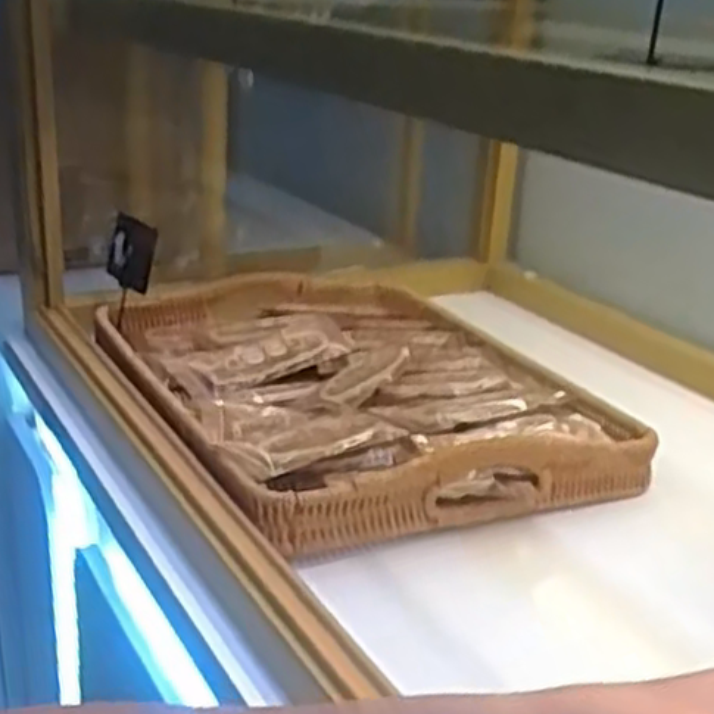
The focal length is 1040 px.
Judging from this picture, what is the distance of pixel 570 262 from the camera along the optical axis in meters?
1.087

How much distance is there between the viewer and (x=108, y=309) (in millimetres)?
930

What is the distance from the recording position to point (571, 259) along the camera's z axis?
108.4 cm

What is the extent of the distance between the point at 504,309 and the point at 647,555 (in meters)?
0.466

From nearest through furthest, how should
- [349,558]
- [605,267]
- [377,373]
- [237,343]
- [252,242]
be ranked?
[349,558] < [377,373] < [237,343] < [605,267] < [252,242]

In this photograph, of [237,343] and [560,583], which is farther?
[237,343]

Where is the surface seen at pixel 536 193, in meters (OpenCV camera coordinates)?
(0.182, -0.165, 1.056)

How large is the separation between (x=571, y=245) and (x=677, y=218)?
0.113m

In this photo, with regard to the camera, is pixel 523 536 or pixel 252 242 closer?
pixel 523 536

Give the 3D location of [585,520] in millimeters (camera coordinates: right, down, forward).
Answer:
(153, 109, 686)

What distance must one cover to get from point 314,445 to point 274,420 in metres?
0.073

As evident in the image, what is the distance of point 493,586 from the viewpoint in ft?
2.080

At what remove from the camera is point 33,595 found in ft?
3.708

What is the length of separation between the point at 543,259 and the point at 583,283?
0.049 meters

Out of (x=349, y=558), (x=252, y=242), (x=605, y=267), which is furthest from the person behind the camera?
(x=252, y=242)

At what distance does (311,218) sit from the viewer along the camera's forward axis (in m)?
1.642

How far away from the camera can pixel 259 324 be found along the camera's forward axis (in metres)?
0.912

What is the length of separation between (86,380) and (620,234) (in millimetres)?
543

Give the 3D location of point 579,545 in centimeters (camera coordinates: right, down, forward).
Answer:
(14.5, 12.3, 66.8)

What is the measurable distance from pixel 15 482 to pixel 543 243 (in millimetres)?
601

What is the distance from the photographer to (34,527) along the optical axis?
108.1 cm

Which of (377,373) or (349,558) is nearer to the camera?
(349,558)

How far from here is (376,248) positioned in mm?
1190
